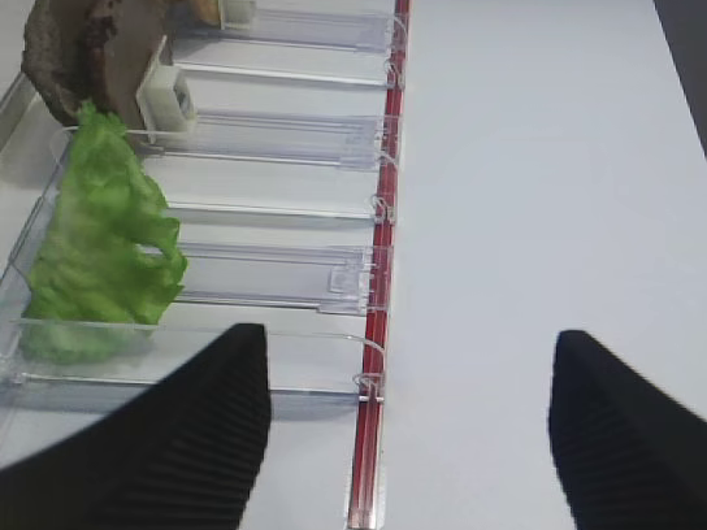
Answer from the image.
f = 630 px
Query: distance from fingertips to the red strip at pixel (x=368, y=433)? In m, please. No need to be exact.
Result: 0.18
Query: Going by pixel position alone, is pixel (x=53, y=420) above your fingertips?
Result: no
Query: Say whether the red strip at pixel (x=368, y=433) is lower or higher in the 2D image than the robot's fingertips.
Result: lower
